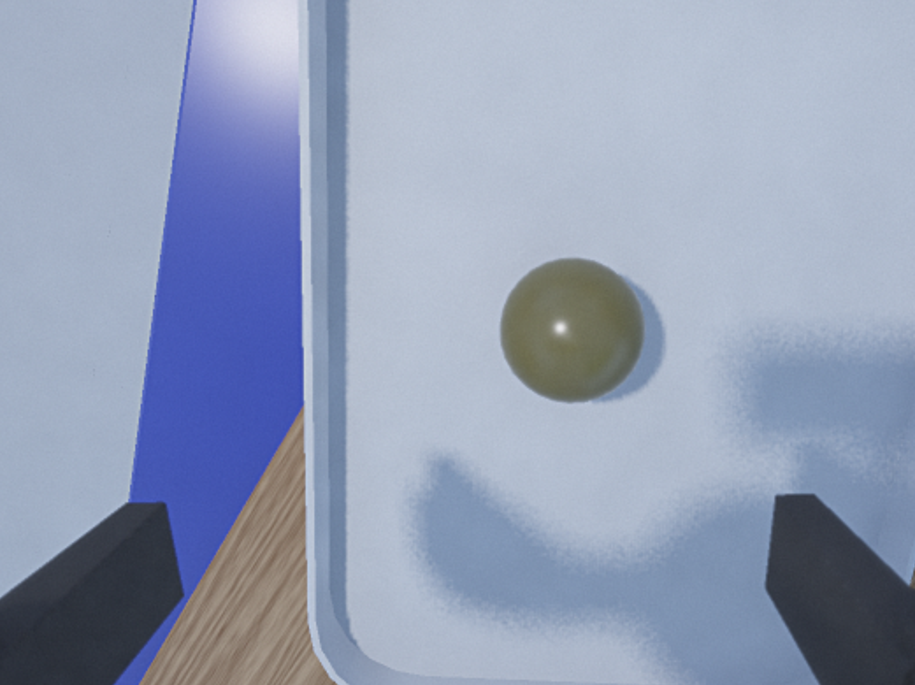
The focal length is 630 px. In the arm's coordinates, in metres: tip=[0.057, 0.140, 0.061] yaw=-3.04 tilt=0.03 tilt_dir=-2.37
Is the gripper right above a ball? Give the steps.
Ball: at (571, 331)
Spot straight below the gripper: (489, 372)
Gap right in the image ≈ 0.024 m
Gap up in the image ≈ 0.025 m
Image right, in the arm's axes = (cos(yaw), sin(yaw)) = (cos(-3.04), sin(-3.04)) = (-0.995, -0.101)
Image up, in the arm's axes = (-sin(yaw), cos(yaw)) = (0.101, -0.995)
Move = gap right * image right + gap up * image up = 0.024 * (-0.995, -0.101) + 0.025 * (0.101, -0.995) = (-0.021, -0.027) m
New position = tip + move = (0.057, 0.140) + (-0.021, -0.027) = (0.036, 0.113) m
Length of the move = sqrt((-0.021)^2 + (-0.027)^2) = 0.034 m
Lined up (within 0.02 m)? 0.034 >= 0.02, so no
